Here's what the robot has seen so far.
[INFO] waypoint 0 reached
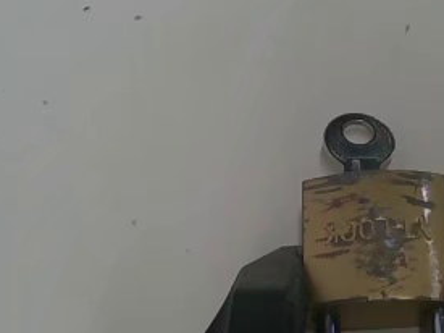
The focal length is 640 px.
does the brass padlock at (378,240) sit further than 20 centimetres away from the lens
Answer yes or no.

no

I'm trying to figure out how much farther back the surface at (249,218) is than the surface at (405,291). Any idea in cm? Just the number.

2

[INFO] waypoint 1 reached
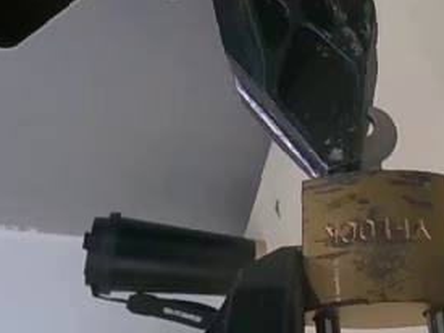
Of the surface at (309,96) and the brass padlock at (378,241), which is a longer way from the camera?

surface at (309,96)

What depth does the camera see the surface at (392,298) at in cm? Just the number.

9

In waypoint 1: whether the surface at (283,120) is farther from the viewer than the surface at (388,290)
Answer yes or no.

yes

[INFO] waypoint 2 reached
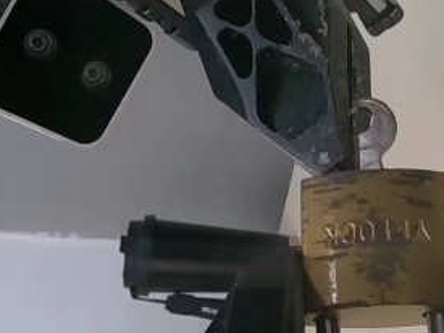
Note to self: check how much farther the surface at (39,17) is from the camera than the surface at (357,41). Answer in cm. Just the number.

5

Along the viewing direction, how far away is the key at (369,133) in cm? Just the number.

11

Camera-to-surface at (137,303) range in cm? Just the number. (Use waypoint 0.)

10

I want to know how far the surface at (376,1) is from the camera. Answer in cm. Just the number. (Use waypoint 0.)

13

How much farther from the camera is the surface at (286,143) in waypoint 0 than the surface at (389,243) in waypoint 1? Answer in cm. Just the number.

2

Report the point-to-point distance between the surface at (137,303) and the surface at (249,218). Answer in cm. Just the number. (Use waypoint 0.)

2

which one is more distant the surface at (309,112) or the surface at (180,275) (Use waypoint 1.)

surface at (180,275)

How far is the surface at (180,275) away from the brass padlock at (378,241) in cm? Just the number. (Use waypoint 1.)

60

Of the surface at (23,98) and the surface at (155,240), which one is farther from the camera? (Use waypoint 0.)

surface at (23,98)

